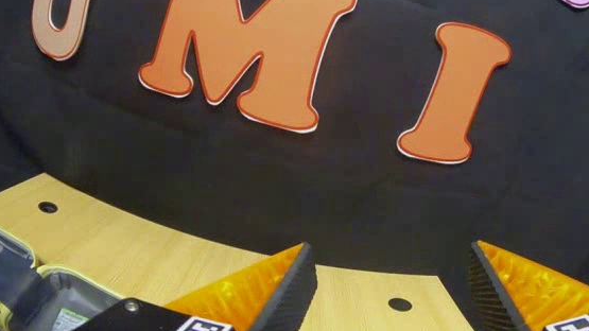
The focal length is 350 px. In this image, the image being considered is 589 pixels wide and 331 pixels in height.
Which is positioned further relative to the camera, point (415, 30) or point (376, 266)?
point (376, 266)

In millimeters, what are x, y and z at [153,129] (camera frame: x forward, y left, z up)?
(657, 292, 65)

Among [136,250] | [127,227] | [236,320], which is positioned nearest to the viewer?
[236,320]

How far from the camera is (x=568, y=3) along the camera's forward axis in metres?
0.435

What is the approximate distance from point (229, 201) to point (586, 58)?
82.3 cm

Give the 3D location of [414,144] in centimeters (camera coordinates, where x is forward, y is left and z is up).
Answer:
(59.7, -21.8, 4.0)

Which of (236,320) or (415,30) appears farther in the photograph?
(415,30)

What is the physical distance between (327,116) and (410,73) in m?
0.169

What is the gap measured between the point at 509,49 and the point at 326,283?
0.673 meters

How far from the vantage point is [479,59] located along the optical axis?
51.5 centimetres

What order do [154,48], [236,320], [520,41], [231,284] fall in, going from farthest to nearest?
1. [154,48]
2. [520,41]
3. [231,284]
4. [236,320]

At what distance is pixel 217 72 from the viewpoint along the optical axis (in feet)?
1.915

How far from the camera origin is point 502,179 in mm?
612

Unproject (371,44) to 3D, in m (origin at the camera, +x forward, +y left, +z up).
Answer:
(0.530, -0.126, 0.231)

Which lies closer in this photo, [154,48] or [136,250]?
[154,48]

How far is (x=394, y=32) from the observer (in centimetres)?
51.6

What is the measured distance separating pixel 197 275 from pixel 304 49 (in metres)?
0.548

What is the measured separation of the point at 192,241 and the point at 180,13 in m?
0.555

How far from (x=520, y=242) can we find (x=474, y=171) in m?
0.279

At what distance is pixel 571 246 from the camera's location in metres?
0.674

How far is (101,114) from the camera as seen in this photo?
2.166ft

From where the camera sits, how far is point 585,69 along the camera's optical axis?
488mm

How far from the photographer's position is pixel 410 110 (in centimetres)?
57.2
